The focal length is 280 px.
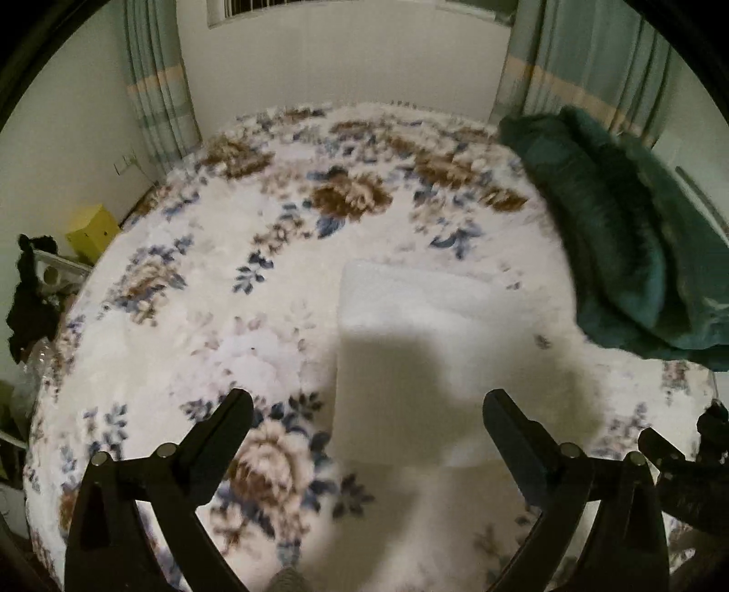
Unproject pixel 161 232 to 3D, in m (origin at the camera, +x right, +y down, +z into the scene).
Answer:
(-0.427, -0.165, 0.457)

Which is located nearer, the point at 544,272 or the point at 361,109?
the point at 544,272

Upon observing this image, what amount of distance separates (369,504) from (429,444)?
9.8 centimetres

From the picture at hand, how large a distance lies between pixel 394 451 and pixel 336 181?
0.491 meters

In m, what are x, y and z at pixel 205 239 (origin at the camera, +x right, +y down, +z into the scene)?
(-0.290, -0.130, 0.439)

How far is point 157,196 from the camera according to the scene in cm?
53.8

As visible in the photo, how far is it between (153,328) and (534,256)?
2.217ft

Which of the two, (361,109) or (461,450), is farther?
(361,109)

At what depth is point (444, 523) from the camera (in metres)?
0.227

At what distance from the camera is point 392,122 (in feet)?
2.232

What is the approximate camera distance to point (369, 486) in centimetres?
26.0

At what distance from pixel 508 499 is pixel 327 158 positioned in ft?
2.309

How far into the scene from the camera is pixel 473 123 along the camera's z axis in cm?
73.4

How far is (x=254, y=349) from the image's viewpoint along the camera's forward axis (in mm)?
344

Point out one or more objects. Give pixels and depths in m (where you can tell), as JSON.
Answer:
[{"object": "green towel", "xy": [629, 237]}, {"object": "white folded garment", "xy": [410, 346], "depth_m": 0.359}, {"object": "white floral blanket", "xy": [192, 283], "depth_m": 0.390}, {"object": "striped curtains", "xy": [160, 87]}, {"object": "black cloth", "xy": [30, 301]}, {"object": "yellow box", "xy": [94, 230]}]

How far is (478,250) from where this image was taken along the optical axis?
1.471ft

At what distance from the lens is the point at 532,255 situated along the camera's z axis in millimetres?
450

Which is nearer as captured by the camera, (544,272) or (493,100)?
(544,272)
